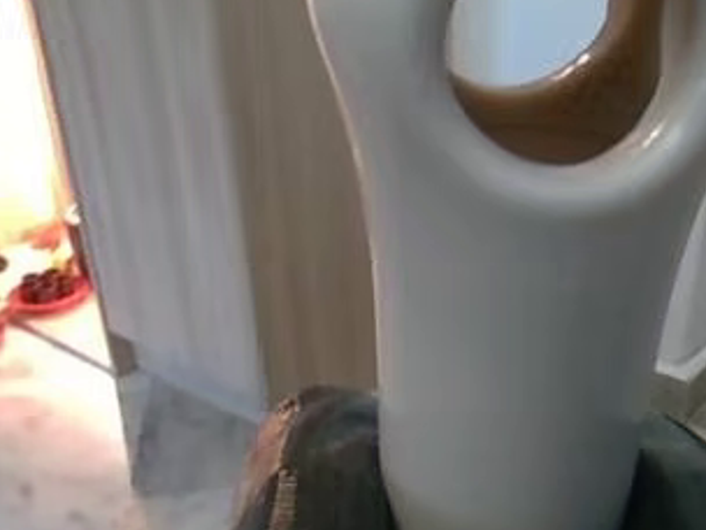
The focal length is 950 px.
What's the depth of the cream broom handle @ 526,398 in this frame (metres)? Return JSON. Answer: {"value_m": 0.063}
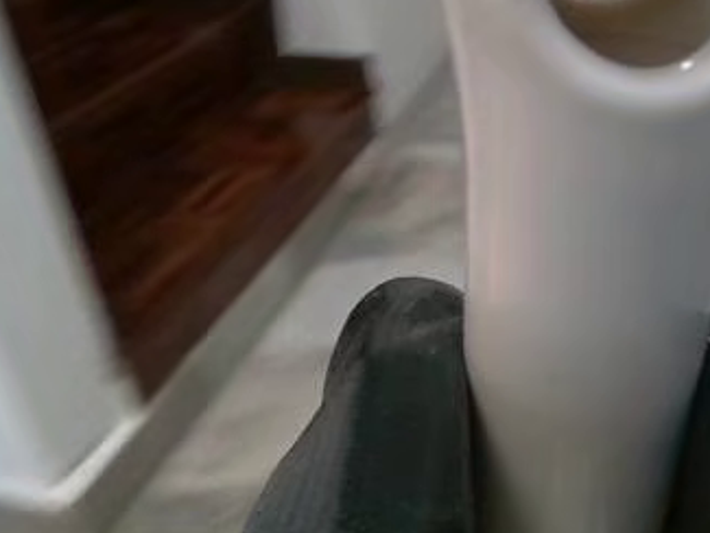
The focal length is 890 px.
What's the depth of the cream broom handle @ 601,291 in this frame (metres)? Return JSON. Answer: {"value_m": 0.063}
